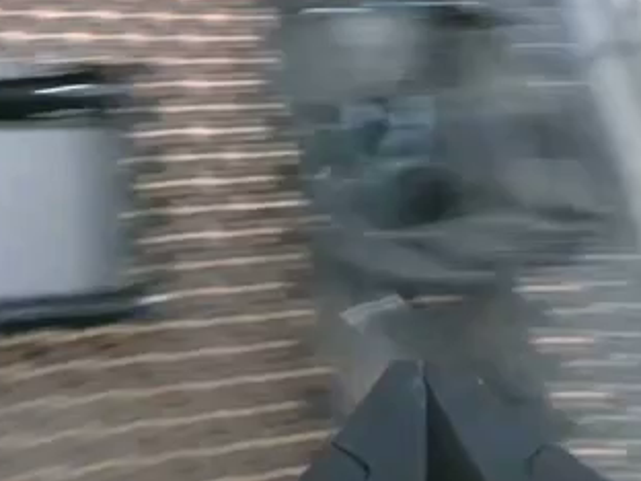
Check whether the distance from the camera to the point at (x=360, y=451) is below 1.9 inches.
No.

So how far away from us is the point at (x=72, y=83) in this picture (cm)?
18.8 centimetres.

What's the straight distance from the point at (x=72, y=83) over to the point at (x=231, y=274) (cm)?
6.9 centimetres.

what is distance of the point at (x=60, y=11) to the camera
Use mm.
196 millimetres.

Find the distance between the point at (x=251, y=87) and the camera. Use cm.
19.9 centimetres.

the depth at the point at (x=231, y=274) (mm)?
176 millimetres.

